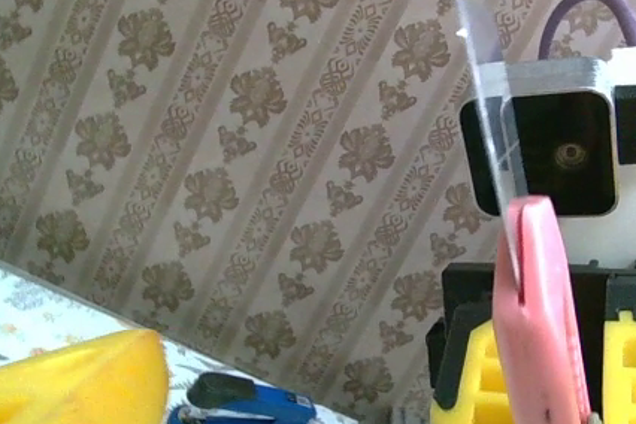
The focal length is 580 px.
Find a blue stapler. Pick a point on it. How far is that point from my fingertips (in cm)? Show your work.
Where the fingertips would meet: at (417, 352), depth ~ 9.4 cm
Blue stapler: at (241, 405), depth ~ 57.9 cm
Forward = object depth - fingertip depth = 57.9 - 9.4 = 48.5 cm
Right of the fingertips ~ -16.8 cm
Down from the fingertips ~ 23.1 cm
Distance = sqrt(forward**2 + right**2 + down**2) = sqrt(48.5**2 + (-16.8)**2 + 23.1**2) = 56.3 cm
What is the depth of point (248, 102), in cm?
67.4
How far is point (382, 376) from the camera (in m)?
0.751
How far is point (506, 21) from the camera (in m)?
0.656
